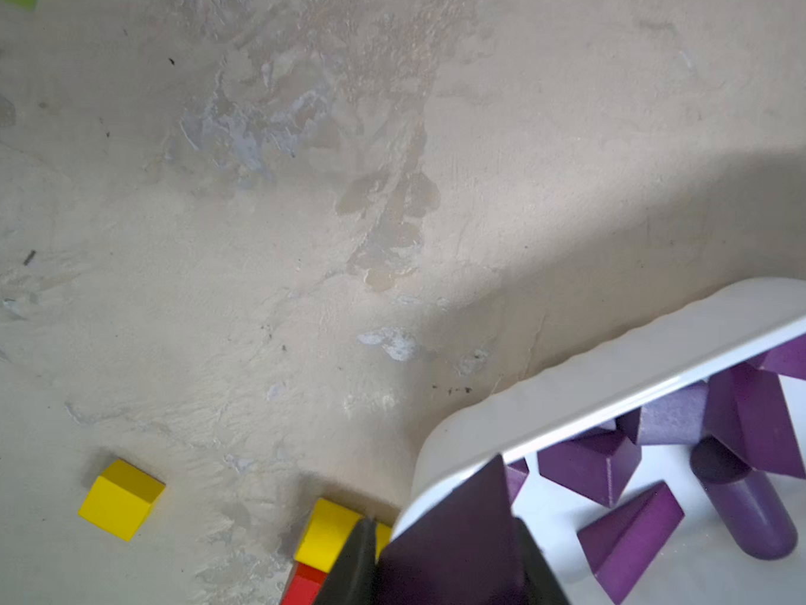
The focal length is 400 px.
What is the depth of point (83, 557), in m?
0.241
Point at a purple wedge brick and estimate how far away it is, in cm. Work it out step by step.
Pixel: (623, 538)
Edges: (592, 572), (683, 515)
Apparent span = √((683 - 592)² + (572 - 515)²) = 107 px
True span ≈ 6.3 cm
Distance = focal length · true span / apparent span = 400 · 6.3 / 107 = 23.6 cm
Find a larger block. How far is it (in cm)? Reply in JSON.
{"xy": [746, 413], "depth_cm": 19.0}
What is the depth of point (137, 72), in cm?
17.2
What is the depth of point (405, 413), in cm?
21.7
